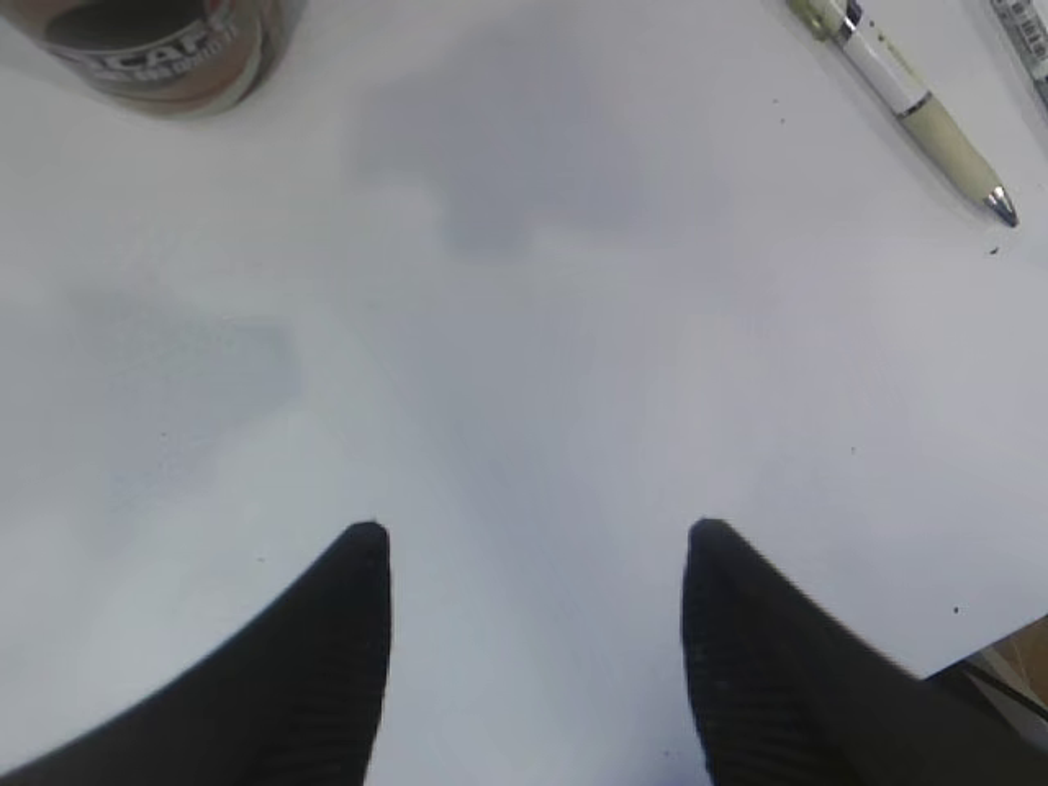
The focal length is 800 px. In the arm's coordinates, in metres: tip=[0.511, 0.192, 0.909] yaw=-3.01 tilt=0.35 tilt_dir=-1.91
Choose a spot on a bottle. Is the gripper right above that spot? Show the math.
Bottle: pixel (172, 58)
Spot straight below the gripper: (462, 440)
Offset right in the picture ≈ -0.072 m
Offset up in the picture ≈ 0.097 m
Picture right, in the arm's axes = (cos(yaw), sin(yaw)) = (cos(-3.01), sin(-3.01)) = (-0.991, -0.131)
Picture up, in the arm's axes = (-sin(yaw), cos(yaw)) = (0.131, -0.991)
Move = offset right · picture right + offset up · picture up = -0.072 · (-0.991, -0.131) + 0.097 · (0.131, -0.991) = (0.084, -0.087) m
Target = tip + move = (0.511, 0.192) + (0.084, -0.087) = (0.595, 0.105) m
Length of the move = √(0.084² + (-0.087)²) = 0.121 m
Lined up (within 0.02 m)? 0.121 ≥ 0.02, so no
